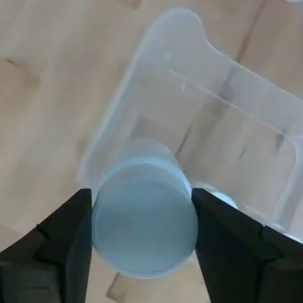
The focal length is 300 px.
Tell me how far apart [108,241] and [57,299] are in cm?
3.7

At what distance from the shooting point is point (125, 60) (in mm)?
260

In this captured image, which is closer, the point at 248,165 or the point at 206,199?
the point at 206,199

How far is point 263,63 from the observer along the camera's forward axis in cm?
29.2

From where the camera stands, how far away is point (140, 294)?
0.264 metres

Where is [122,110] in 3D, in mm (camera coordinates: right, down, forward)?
(-26, -35, 260)

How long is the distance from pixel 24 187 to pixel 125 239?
6.86 inches

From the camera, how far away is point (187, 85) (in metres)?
0.274

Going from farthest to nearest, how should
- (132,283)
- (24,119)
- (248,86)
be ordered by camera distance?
(248,86) → (132,283) → (24,119)

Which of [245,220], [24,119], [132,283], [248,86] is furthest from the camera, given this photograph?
[248,86]

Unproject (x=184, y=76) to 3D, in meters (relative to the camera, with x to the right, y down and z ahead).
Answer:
(0.029, -0.067, 0.273)

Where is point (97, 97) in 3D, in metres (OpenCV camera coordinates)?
(-0.047, -0.046, 0.254)

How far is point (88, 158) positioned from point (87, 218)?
0.173 m

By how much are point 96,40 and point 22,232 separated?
0.175m

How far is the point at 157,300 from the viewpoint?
267mm

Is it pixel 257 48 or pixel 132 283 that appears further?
pixel 257 48

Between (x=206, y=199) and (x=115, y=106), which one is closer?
(x=206, y=199)

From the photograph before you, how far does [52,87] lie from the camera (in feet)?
0.805

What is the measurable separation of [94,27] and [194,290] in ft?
0.822

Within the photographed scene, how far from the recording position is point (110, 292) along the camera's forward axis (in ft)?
0.843

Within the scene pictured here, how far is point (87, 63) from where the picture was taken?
25.2 centimetres

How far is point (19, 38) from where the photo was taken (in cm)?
23.8

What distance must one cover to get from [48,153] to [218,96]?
15.9 cm
